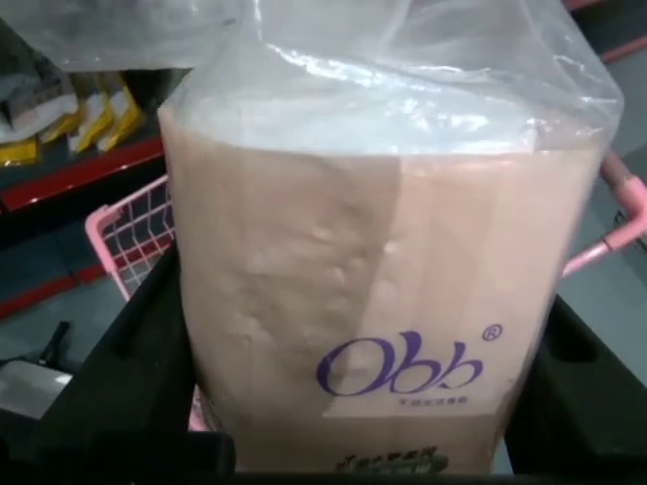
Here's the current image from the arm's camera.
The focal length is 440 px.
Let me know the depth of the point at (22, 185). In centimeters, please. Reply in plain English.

The depth of the point at (22, 185) is 76.6 centimeters.

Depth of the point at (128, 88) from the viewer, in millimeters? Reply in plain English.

The range from the camera to the point at (128, 88) is 812 millimeters.

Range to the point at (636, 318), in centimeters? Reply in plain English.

The camera sees the point at (636, 318) at a depth of 150.3 centimeters.

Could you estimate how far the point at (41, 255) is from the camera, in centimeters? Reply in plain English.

In this image, the depth of the point at (41, 255) is roughly 109.4 centimeters.

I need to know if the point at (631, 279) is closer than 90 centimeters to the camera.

no

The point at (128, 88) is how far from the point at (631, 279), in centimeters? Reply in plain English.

distance from the point at (631, 279) to the point at (128, 88) is roughly 161.9 centimeters

